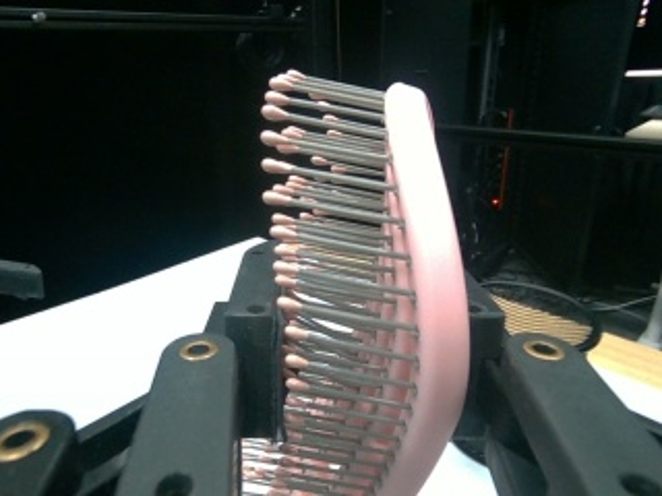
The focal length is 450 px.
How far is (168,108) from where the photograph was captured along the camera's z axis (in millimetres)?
1234

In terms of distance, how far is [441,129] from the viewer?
1.187 metres

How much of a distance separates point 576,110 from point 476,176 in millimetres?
417

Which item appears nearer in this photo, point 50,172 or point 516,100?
point 50,172

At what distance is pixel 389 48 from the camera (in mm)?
1484

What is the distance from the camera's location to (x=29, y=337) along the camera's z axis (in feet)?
1.425

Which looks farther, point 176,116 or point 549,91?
point 549,91

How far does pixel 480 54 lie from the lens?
1765mm

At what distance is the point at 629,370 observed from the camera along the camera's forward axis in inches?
16.39

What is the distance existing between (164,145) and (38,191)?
1.146 ft

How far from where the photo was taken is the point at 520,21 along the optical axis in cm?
178.3

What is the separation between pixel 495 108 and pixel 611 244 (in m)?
0.704

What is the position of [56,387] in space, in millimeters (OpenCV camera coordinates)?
(-233, 119, 368)

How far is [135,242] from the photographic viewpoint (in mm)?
1269

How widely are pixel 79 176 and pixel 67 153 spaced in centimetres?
6.3

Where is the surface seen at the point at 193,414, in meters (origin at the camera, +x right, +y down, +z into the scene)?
(-0.017, 0.021, 0.056)

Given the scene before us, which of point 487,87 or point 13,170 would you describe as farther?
point 487,87
